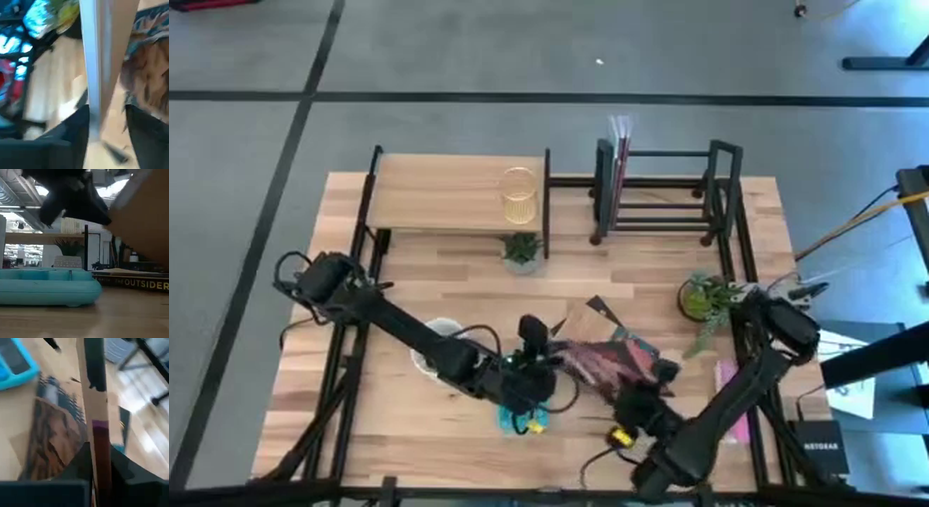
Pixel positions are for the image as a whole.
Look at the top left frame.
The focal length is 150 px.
Input: Gripper needs to go left or right to reach the white page block near (94,84)?
Output: Going by the photo, left.
Input: Give me the range from the camera to the white page block near (94,84). Report lengths in inches.
Output: 3 inches.
Input: Robot, how far up or down in your own frame do you need to shift to line up with the white page block near (94,84), in inches?
Output: Just 1 inch up.
